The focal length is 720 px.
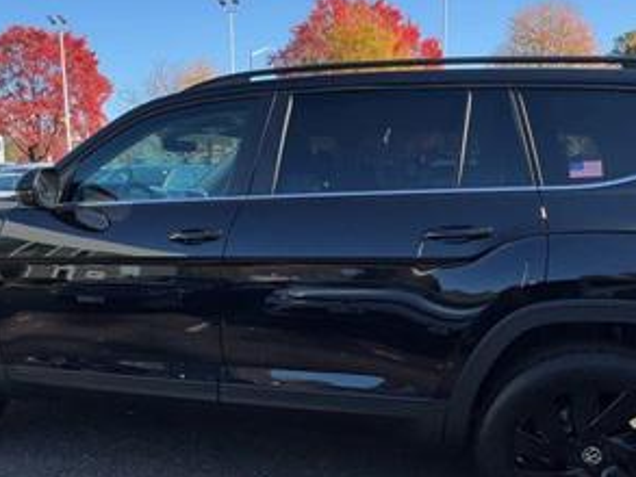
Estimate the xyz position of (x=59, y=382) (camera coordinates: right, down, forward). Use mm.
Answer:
(-1193, 671, 3356)

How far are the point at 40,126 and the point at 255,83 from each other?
4688 centimetres

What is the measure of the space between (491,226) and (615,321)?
0.56 m

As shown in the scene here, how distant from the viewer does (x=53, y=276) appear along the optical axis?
3.26m

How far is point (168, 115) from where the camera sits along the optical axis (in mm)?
3304

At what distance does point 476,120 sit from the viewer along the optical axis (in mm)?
2859

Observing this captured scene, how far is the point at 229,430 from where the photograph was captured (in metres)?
3.90

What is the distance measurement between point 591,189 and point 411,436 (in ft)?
3.87

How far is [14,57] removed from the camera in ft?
150

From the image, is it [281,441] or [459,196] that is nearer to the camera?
[459,196]

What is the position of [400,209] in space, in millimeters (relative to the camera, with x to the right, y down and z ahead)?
(317, -110, 2769)

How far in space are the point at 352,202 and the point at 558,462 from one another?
4.20 ft

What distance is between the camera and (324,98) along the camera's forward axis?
310cm

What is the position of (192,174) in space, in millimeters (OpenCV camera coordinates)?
(-549, -277, 3221)

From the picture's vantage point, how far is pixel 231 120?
3.22 m

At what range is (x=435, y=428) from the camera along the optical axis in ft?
9.16

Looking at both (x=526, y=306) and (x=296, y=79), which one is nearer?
(x=526, y=306)

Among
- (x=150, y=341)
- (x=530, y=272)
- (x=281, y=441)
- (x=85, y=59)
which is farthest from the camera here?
(x=85, y=59)

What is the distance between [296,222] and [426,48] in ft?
159

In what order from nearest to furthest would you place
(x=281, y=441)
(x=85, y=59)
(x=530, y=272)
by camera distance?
(x=530, y=272) < (x=281, y=441) < (x=85, y=59)

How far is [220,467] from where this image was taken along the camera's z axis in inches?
137

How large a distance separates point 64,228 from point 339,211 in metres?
1.29

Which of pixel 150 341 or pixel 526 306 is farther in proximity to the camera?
pixel 150 341
